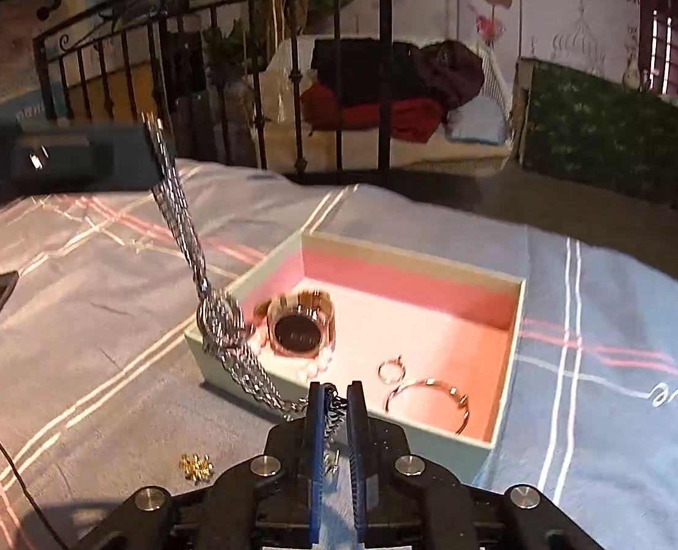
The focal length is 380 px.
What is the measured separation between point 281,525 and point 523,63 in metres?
2.687

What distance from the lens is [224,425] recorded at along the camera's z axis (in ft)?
0.719

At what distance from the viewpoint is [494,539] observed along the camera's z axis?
2.32 inches

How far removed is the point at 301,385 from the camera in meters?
0.192

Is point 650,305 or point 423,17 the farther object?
point 423,17

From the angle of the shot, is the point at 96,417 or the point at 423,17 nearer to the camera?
the point at 96,417

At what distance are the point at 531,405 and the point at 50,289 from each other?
501 millimetres

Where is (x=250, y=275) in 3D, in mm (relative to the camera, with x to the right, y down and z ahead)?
(-67, 0, 281)

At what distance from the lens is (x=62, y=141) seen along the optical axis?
0.209 feet

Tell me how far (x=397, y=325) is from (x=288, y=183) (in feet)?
1.233

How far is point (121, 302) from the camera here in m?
0.339

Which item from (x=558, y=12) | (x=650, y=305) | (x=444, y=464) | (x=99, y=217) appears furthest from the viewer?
(x=558, y=12)

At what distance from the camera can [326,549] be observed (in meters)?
0.154

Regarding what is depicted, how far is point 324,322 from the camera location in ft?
0.862

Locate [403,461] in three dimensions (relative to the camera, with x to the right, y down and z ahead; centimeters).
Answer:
(1.5, 4.3, 7.8)

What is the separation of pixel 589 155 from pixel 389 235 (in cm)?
229.1

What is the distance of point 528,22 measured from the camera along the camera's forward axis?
1909mm
